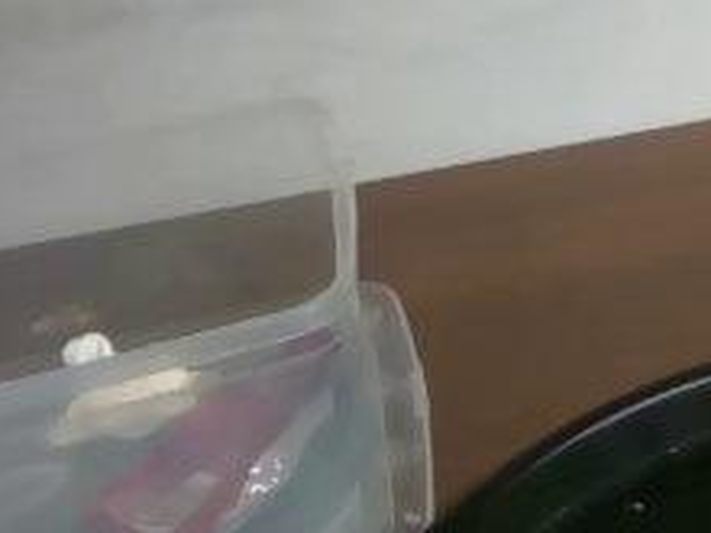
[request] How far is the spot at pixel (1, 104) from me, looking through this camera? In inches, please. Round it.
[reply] roughly 26 in
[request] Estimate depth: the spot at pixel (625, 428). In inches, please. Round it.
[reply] roughly 13 in
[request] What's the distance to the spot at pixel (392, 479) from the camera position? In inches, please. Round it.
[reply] roughly 14 in
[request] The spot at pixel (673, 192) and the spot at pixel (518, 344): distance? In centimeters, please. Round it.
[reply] roughly 15 cm
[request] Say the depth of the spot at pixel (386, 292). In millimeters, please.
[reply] roughly 472 mm
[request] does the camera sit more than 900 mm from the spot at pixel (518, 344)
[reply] no
